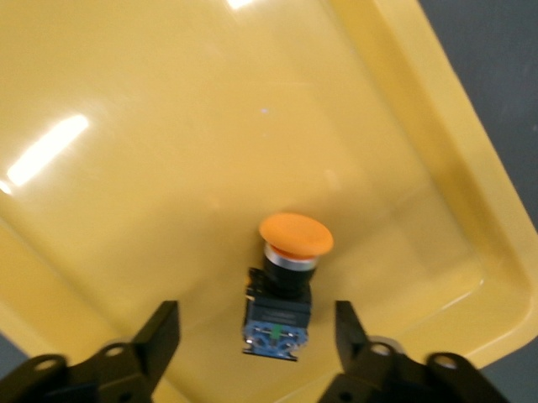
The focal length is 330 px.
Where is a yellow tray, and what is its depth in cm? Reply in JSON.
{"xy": [230, 113], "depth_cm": 17.2}
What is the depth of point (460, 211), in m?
0.19
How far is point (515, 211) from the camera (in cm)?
16.8
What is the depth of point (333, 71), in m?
0.17
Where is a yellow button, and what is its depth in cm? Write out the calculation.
Position in the image: (298, 237)
Edges: (259, 226), (332, 246)
Span in pixels = sqrt((332 - 259)^2 + (246 - 226)^2) = 76 px
Real span ≈ 3.9 cm
Depth = focal length * real span / span in pixels = 330 * 3.9 / 76 = 16.9 cm
